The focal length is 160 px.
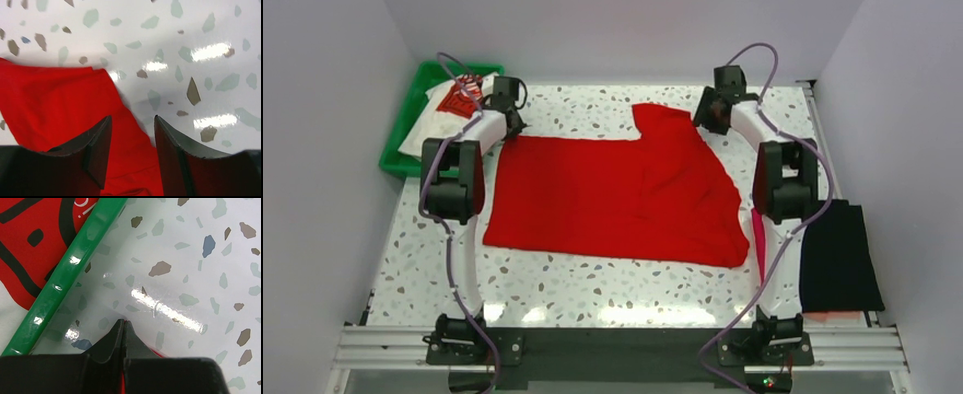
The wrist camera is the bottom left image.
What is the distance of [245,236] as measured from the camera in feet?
0.517

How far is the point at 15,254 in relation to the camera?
91 mm

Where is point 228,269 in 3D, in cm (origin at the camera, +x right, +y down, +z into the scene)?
(9.6, -2.8, 15.9)

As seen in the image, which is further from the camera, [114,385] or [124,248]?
[124,248]

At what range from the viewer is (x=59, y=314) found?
14.7 centimetres

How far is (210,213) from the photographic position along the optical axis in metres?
0.152

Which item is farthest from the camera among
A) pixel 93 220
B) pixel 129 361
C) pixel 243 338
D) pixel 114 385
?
pixel 243 338

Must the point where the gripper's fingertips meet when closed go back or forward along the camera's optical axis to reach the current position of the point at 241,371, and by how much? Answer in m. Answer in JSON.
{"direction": "forward", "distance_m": 0.022}

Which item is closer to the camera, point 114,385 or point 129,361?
point 129,361

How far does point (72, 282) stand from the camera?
0.087 m

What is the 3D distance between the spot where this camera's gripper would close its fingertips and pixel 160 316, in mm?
36

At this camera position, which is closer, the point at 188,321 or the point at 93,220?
the point at 93,220

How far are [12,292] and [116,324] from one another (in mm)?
73

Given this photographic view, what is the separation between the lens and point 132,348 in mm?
83

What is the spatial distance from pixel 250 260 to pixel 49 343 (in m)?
0.214

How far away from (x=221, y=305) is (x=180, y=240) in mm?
77

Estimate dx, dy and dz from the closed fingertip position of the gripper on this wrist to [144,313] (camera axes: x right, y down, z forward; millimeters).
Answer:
(19, -9, 6)

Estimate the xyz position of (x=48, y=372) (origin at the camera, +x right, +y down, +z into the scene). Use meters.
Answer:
(-0.017, 0.015, 0.031)

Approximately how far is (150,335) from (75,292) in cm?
8.3

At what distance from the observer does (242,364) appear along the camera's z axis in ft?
0.556

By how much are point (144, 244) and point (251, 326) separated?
14.1 centimetres

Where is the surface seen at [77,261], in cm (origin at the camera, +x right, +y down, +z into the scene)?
(-3.0, -1.9, 8.5)

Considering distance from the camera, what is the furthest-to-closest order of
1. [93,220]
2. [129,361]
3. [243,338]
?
1. [243,338]
2. [93,220]
3. [129,361]

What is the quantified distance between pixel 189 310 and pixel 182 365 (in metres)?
0.134

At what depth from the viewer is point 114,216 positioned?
0.086 m

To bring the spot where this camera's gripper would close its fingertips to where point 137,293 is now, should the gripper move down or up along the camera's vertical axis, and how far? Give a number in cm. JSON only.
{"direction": "up", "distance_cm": 2.8}

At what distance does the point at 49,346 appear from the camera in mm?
149
